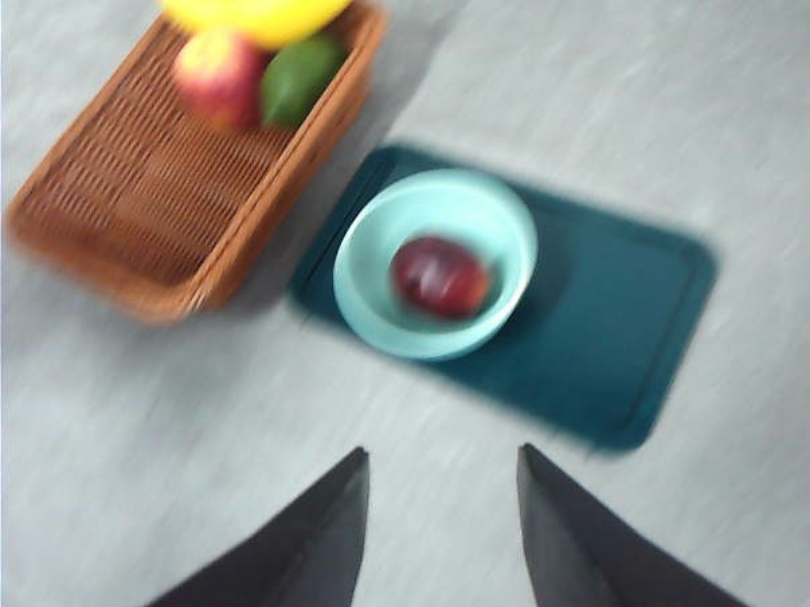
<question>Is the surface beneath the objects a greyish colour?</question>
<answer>Yes, the surface is light grey.</answer>
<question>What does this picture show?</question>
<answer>Seen from above, a brown woven basket holding a few colourful fruit-like items sits beside a dark teal tray with a light turquoise bowl containing a dark red fruit, with two dark gripper fingers at the bottom edge.</answer>
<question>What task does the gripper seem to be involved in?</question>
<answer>It seems to be moving fruit between the basket and the bowl.</answer>
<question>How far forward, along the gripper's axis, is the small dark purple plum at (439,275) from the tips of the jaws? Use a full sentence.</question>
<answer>The approach-axis offset between the TCP and the small dark purple plum at (439,275) is 25.0 centimetres.</answer>
